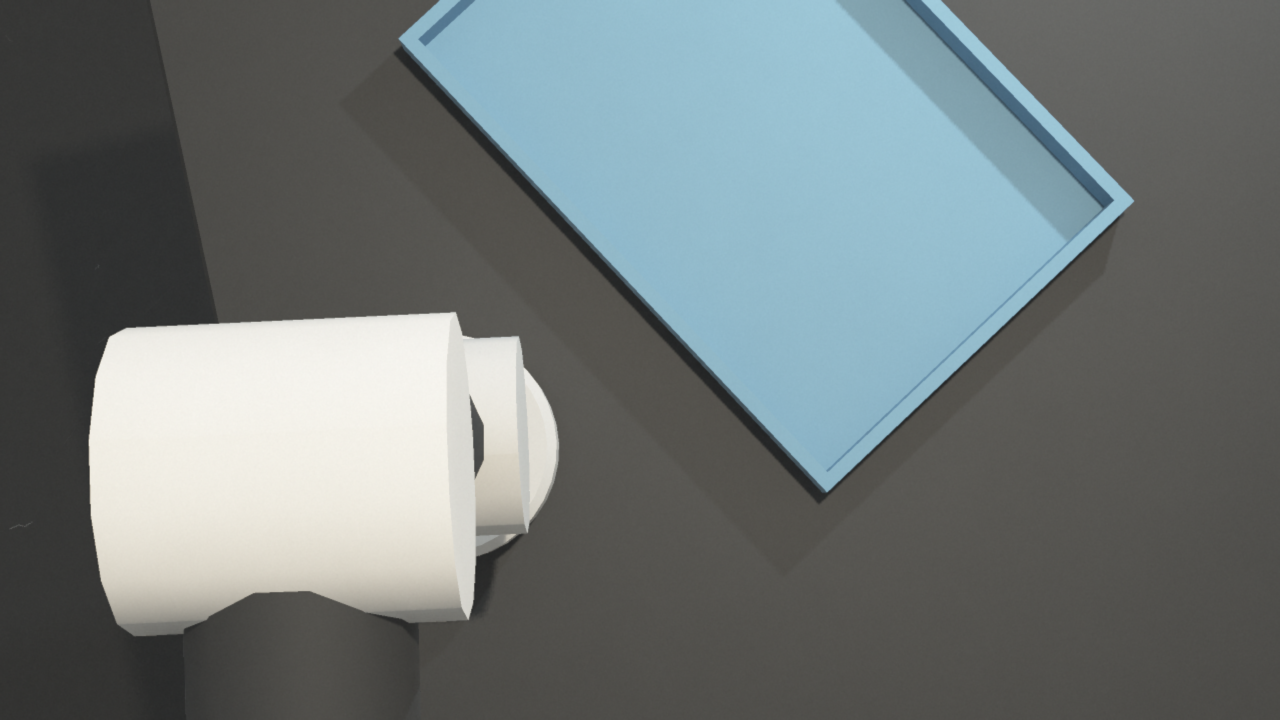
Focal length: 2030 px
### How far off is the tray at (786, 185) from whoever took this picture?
92.2 cm

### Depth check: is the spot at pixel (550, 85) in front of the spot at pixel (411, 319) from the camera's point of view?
no

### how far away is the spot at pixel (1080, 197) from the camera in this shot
92.2 cm

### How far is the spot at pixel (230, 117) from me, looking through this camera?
92.7 cm

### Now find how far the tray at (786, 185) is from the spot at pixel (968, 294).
9.6 cm

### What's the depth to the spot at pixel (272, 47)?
92.9 cm

